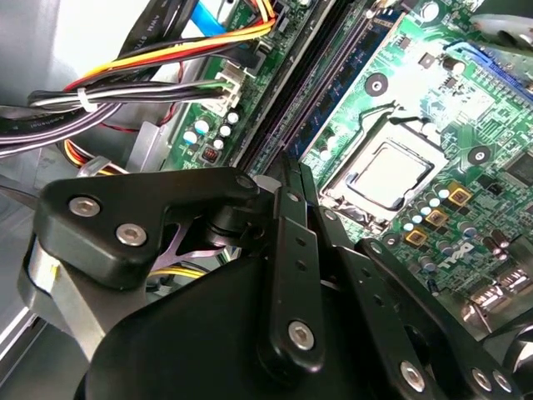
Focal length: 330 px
Operator: Work out how long the processor socket at pixel <395, 160> is. [cm]
Robot: Around 7.1 cm.
Operator: What distance is the processor socket at pixel <395, 160> from the camera at in cm?
Robot: Around 18.8 cm.
